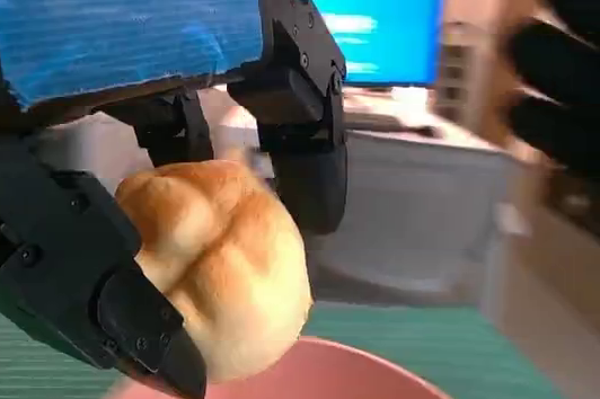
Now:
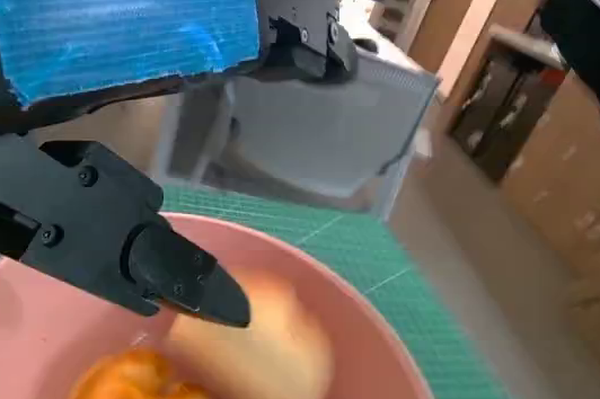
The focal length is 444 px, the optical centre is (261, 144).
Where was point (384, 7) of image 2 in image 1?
[436, 89]
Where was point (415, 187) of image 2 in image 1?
[518, 268]
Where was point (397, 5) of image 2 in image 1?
[450, 83]
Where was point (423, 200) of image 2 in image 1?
[531, 281]
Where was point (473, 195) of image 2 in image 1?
[590, 267]
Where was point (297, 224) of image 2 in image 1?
[383, 327]
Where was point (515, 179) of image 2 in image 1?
out of view
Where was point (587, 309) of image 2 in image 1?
out of view
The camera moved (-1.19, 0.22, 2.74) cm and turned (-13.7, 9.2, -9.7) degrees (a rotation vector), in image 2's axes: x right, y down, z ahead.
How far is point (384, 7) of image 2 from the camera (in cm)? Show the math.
In image 1: (436, 89)
Lens distortion: small
Corrected for the turn = (436, 89) rotated by (13.7, -9.2, 9.7) degrees = (380, 7)
Disparity in x = 380 - 384 = -4 px, too small to triangulate
Estimated depth ≈ 399.9 cm
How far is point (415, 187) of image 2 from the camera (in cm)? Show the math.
In image 1: (518, 268)
Lens distortion: small
Corrected for the turn = (518, 268) rotated by (13.7, -9.2, 9.7) degrees = (409, 185)
Disparity in x = 409 - 415 = -6 px, too small to triangulate
Estimated depth ≈ 220.5 cm
